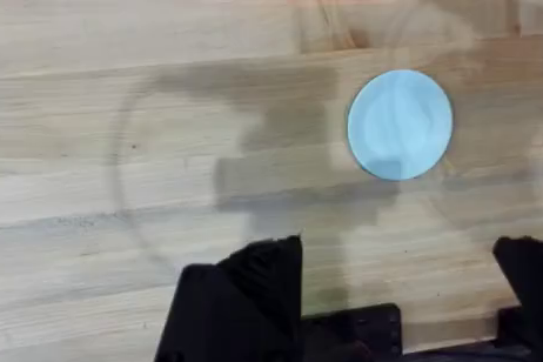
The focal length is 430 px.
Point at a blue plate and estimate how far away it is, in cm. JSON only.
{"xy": [401, 109], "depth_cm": 45.4}
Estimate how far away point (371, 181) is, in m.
0.474
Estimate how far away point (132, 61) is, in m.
0.415
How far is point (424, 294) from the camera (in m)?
0.516
